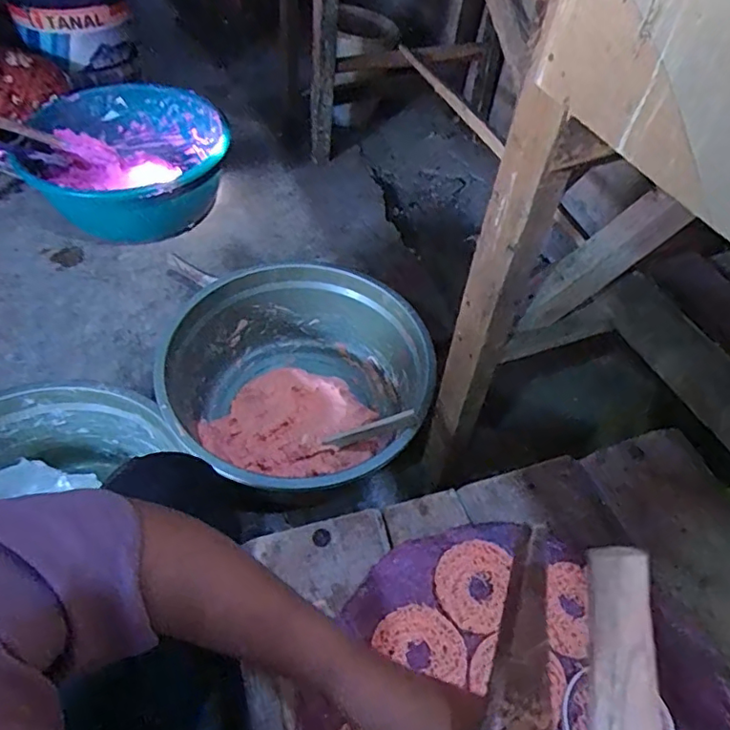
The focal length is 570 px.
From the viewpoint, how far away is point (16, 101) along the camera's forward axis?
1.271 meters

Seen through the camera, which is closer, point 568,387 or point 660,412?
point 660,412

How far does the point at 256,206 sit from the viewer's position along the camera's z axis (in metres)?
1.429

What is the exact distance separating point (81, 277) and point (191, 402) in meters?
0.463

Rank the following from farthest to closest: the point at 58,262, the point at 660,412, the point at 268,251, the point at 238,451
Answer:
1. the point at 268,251
2. the point at 58,262
3. the point at 238,451
4. the point at 660,412

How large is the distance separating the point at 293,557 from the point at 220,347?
55.6 centimetres

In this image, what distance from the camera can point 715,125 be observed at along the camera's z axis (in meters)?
0.339

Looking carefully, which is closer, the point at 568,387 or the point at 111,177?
the point at 568,387

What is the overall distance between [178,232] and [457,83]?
992 mm

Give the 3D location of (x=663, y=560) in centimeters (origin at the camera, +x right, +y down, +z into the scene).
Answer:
(28.9, 19.0, 54.4)

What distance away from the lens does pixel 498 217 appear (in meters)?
0.564

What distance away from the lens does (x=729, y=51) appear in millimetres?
325

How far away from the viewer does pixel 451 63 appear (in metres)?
1.678

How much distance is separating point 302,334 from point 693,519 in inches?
27.94

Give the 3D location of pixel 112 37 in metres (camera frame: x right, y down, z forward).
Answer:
(-0.599, -0.774, 1.358)

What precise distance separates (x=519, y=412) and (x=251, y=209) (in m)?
0.840

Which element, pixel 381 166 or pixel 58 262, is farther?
pixel 381 166

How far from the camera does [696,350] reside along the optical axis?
2.232ft

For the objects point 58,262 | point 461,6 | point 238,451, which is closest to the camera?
point 238,451

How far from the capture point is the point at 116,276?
46.64 inches

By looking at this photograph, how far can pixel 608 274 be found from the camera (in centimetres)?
68.7

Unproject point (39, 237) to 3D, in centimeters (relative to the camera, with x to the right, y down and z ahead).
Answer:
(-69.5, -27.3, 121.7)

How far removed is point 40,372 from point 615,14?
1013 mm
